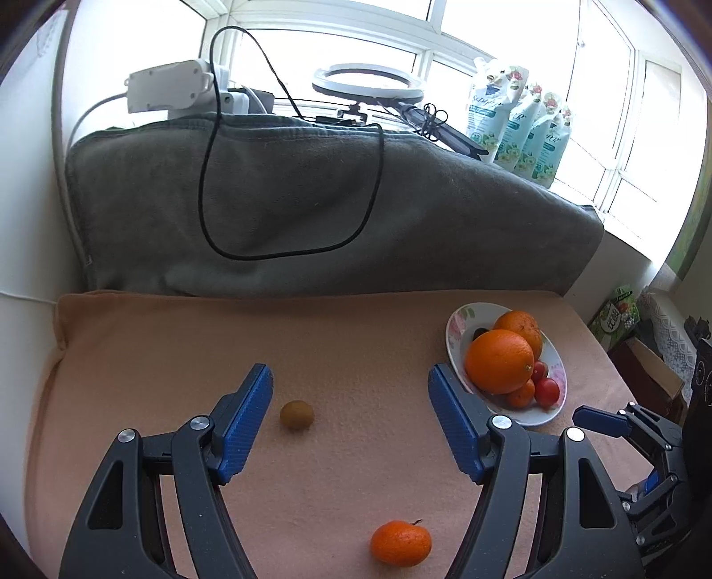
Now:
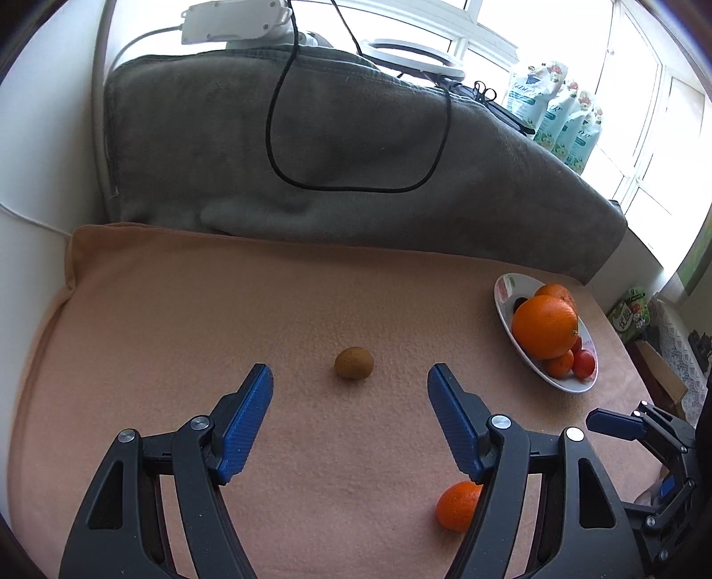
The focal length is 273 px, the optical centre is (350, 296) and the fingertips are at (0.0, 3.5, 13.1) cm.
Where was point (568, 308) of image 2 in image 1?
[521, 343]
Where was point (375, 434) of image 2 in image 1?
[317, 476]
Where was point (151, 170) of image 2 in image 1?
[116, 240]
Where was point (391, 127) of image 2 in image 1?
[321, 181]
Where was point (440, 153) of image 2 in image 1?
[373, 201]
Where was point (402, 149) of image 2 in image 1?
[335, 201]
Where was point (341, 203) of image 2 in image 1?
[282, 261]
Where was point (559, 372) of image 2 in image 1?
[519, 403]
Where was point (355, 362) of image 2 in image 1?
[295, 415]
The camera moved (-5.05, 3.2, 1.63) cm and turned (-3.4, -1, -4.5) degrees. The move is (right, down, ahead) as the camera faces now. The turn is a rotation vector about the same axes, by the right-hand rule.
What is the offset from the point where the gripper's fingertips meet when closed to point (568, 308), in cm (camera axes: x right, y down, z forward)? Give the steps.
Match in image 1: (521, 343)
Lens distortion: too large to triangulate
Estimated depth ≈ 20.3 cm
Right of the camera ≈ 21.2 cm
Down from the camera ≈ 1.2 cm
From the fingertips = (right, down, depth) - fingertips = (21.2, 1.2, 20.3) - (0.0, 3.5, 13.1) = (21.2, -2.3, 7.2) cm
Is that point where the fingertips would close? no
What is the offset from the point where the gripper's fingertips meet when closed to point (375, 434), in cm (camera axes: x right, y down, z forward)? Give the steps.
Match in image 1: (317, 476)
Lens distortion: too large to triangulate
Estimated depth ≈ 17.1 cm
Right of the camera ≈ 1.7 cm
Down from the camera ≈ 9.5 cm
From the fingertips = (right, down, depth) - fingertips = (1.7, 9.5, 17.1) - (0.0, 3.5, 13.1) = (1.7, 6.0, 4.0) cm
Is that point where the fingertips would close? no
